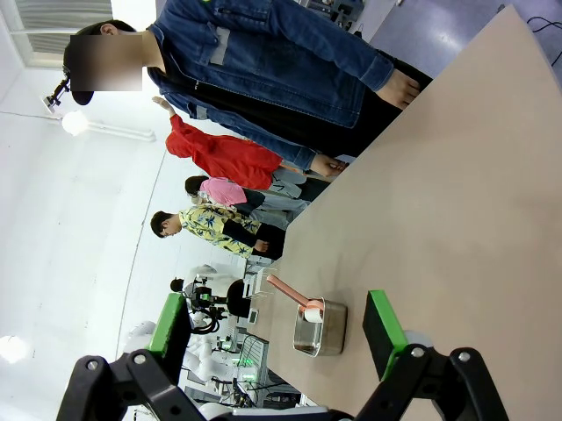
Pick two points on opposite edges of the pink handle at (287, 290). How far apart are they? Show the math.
Actual span ≈ 10.7 cm
Edges: (267, 276), (306, 303)
Apparent span = sqrt((306 - 267)^2 + (303 - 276)^2) = 47 px
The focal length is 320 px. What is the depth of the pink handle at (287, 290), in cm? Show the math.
Depth = focal length * actual span / apparent span = 320 * 10.7 / 47 = 72.9 cm
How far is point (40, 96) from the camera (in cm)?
366.2
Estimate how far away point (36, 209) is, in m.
3.817
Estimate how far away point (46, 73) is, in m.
3.306
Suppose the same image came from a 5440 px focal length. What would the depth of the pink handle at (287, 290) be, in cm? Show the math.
Depth = focal length * actual span / apparent span = 5440 * 10.7 / 47 = 1238.5 cm
